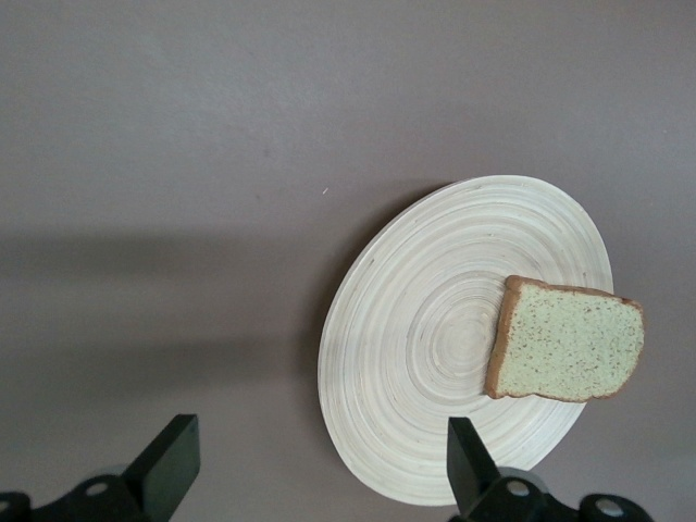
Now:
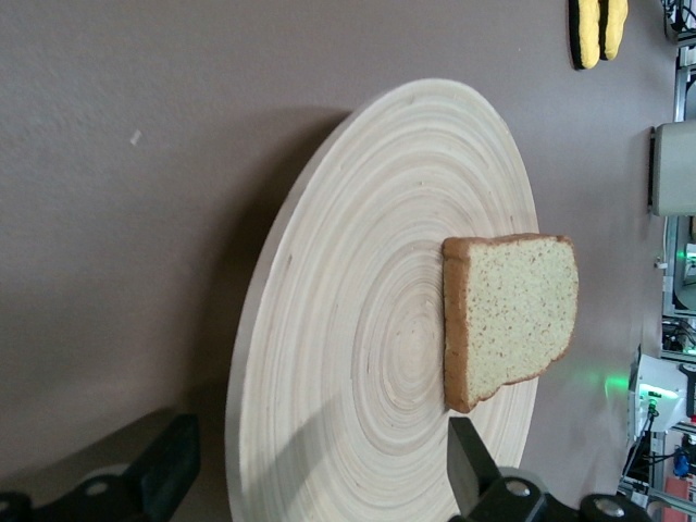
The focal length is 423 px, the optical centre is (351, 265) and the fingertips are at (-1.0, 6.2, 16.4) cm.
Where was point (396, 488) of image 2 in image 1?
[423, 419]
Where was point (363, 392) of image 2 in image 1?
[414, 349]
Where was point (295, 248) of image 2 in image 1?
[377, 256]
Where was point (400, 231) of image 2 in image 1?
[467, 261]
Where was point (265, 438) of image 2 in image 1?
[341, 336]
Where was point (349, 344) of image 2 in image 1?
[410, 317]
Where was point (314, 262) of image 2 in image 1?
[391, 266]
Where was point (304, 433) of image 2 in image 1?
[366, 348]
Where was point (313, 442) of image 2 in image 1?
[371, 356]
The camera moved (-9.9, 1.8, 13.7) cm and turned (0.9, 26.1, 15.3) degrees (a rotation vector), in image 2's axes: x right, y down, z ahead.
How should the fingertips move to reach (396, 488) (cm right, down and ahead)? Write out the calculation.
In image 1: (423, 419)
Lens distortion: small
Corrected for the turn = (423, 419) rotated by (-0.9, -26.1, -15.3) degrees = (269, 429)
Disparity in x = 269 - 396 = -127 px
Pixels from centre = 269 - 351 = -82 px
Depth = (focal length * move right - pixels from centre * move ahead) / disparity = (423 * (-9.9) - (-82) * 13.7) / (-127) = (-4187.7 - (-1123.4)) / (-127) = -3064.3 / (-127) = 24.1 cm
Right of the camera = (x - centre x) * depth / focal length = (396 - 351) * 24.1 / 423 = 2.6 cm
Down from the camera = (y - centre y) * depth / focal length = (488 - 265) * 24.1 / 423 = 12.7 cm
Offset = (right, down, depth) - fingertips = (2.6, 12.7, 24.1) - (-1.0, 6.2, 16.4) = (3.6, 6.5, 7.7) cm
If I closed now, would that point be between the fingertips? no
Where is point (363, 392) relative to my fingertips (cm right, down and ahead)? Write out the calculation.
In image 1: (414, 349)
Lens distortion: small
Corrected for the turn = (414, 349) rotated by (-0.9, -26.1, -15.3) degrees = (241, 364)
Disparity in x = 241 - 363 = -122 px
Pixels from centre = 241 - 351 = -110 px
Depth = (focal length * move right - pixels from centre * move ahead) / disparity = (423 * (-9.9) - (-110) * 13.7) / (-122) = (-4187.7 - (-1507)) / (-122) = -2680.7 / (-122) = 22.0 cm
Right of the camera = (x - centre x) * depth / focal length = (363 - 351) * 22.0 / 423 = 0.6 cm
Down from the camera = (y - centre y) * depth / focal length = (392 - 265) * 22.0 / 423 = 6.6 cm
Offset = (right, down, depth) - fingertips = (0.6, 6.6, 22.0) - (-1.0, 6.2, 16.4) = (1.6, 0.4, 5.6) cm
If I closed now, would that point be between the fingertips? no
